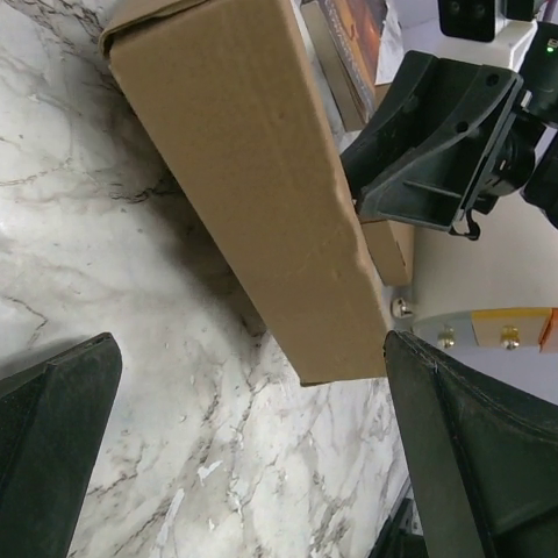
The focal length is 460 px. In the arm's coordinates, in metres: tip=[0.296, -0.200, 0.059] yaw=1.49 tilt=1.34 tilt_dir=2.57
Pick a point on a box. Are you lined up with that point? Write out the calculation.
Box: at (214, 76)
Going straight down, the gripper lands at: (134, 344)
Error right in the picture ≈ -0.034 m, ignoring height (the point only appears right of the landing spot because of the viewpoint)
Error up in the picture ≈ 0.073 m
Picture right, in the arm's axes = (cos(yaw), sin(yaw)) = (cos(1.49), sin(1.49)) = (0.081, 0.997)
Picture up, in the arm's axes = (-sin(yaw), cos(yaw)) = (-0.997, 0.081)
Move = error right × picture right + error up × picture up = -0.034 × (0.081, 0.997) + 0.073 × (-0.997, 0.081) = (-0.076, -0.028) m
Target = tip + move = (0.296, -0.200) + (-0.076, -0.028) = (0.220, -0.228) m
Distance to move = √((-0.076)² + (-0.028)²) = 0.081 m
Lined up (within 0.02 m)? 0.081 ≥ 0.02, so no
